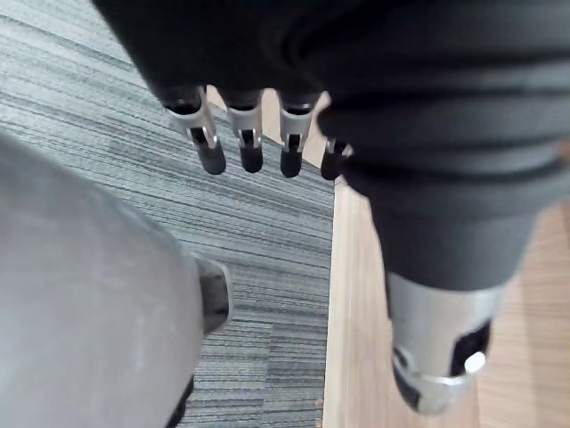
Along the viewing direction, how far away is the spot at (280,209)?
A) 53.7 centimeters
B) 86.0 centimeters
A)
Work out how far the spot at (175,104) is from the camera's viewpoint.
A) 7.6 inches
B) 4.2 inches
B)
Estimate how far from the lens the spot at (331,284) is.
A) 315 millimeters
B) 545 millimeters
B)
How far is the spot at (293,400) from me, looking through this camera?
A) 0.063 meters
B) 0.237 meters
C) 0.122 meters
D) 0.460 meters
D)
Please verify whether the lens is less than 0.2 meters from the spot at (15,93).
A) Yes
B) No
B)
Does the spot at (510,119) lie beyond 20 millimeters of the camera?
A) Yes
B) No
A)
